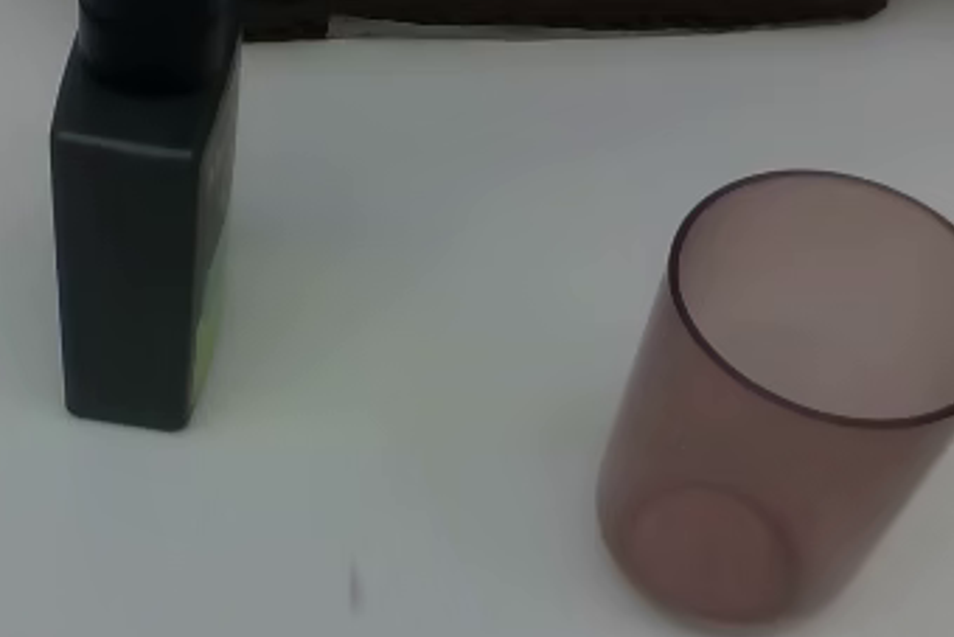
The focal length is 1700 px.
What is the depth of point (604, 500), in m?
0.42
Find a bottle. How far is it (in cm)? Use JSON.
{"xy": [144, 110], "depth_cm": 36.9}
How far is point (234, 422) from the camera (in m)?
0.45
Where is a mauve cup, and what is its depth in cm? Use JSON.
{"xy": [826, 340], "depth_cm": 39.9}
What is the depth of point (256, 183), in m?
0.51
